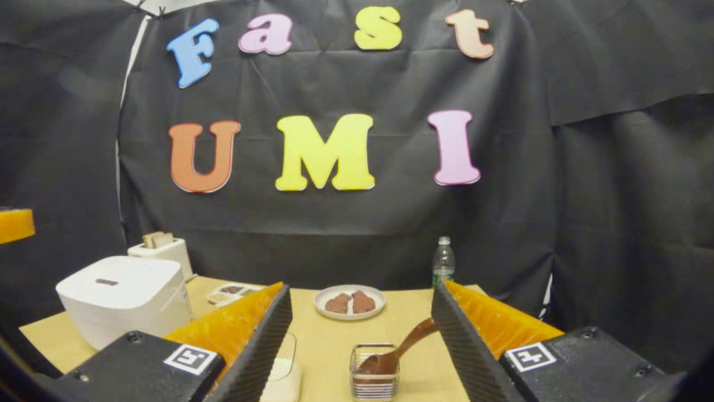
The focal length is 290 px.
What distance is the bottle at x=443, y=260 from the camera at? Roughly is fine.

It's roughly 75 cm from the lens.

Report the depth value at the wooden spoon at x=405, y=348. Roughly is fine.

The camera is 38 cm from the wooden spoon at x=405, y=348.

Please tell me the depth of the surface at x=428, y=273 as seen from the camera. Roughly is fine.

Roughly 98 cm from the viewpoint.

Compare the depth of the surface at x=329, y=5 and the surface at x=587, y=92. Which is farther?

It would be the surface at x=329, y=5.

